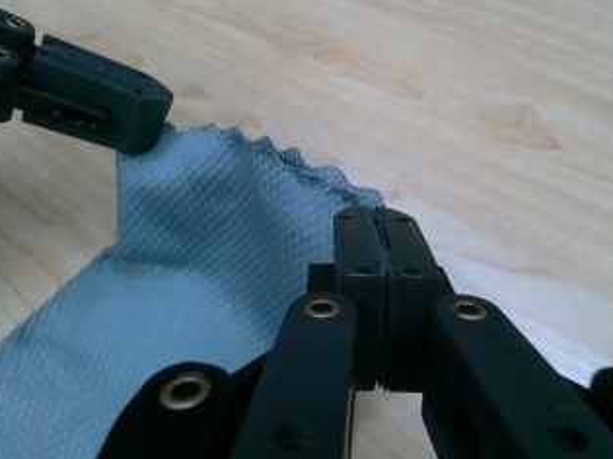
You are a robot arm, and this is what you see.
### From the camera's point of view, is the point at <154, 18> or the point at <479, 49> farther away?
the point at <154, 18>

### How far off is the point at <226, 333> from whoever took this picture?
14.1 centimeters

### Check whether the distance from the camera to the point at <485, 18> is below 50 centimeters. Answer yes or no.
yes

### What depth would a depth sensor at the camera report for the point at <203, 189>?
13.8 centimeters

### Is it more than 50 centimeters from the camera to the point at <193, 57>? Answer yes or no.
no

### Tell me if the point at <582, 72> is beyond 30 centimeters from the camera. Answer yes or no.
no

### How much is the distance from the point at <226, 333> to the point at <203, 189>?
4.8 centimeters

